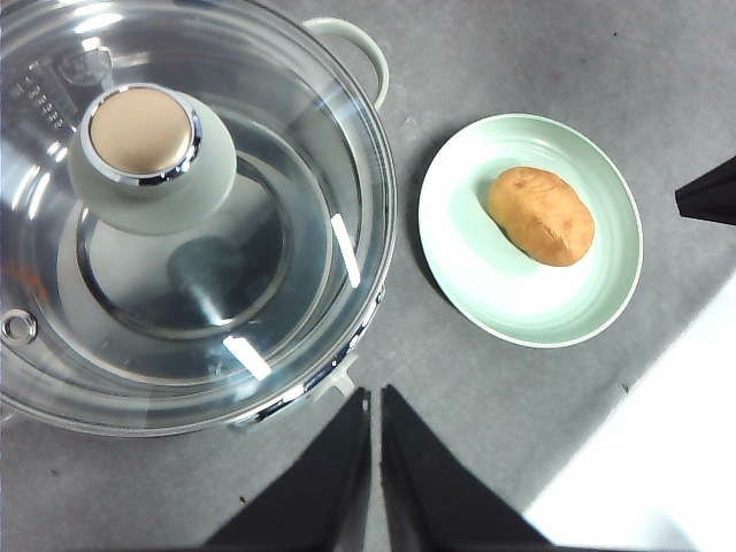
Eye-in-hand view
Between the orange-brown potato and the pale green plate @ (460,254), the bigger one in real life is the pale green plate.
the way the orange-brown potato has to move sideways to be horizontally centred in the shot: left.
